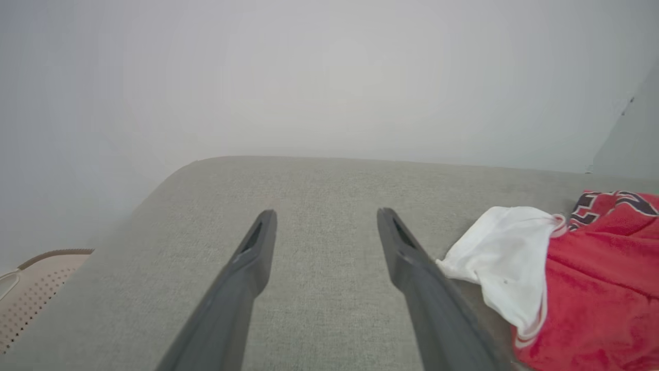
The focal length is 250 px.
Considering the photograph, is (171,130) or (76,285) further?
(171,130)

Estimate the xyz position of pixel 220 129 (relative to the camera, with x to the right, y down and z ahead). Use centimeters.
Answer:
(-25.9, -12.1, 61.2)

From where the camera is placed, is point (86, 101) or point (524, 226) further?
point (86, 101)

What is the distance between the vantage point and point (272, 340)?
0.207m

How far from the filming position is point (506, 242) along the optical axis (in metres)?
0.235

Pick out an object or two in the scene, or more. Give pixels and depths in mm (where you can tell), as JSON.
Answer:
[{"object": "garment", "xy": [592, 279], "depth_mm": 210}, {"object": "beige perforated basket", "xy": [31, 288]}]

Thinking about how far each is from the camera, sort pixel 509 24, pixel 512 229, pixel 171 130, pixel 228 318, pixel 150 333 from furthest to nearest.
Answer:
pixel 171 130 > pixel 509 24 > pixel 512 229 > pixel 150 333 > pixel 228 318

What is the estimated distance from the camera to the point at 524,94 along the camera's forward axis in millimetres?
563

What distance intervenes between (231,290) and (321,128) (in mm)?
563

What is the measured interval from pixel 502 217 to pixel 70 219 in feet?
3.066

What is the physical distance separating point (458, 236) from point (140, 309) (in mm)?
338

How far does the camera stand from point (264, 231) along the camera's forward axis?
88mm

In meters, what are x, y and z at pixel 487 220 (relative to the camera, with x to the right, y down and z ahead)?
(0.173, 0.045, 0.272)

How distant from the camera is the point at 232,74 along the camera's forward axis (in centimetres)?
54.5

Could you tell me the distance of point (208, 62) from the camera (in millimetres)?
532

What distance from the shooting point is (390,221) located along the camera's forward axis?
0.091m

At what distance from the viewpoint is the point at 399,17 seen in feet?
1.591

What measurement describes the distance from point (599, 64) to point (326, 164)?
0.652 meters
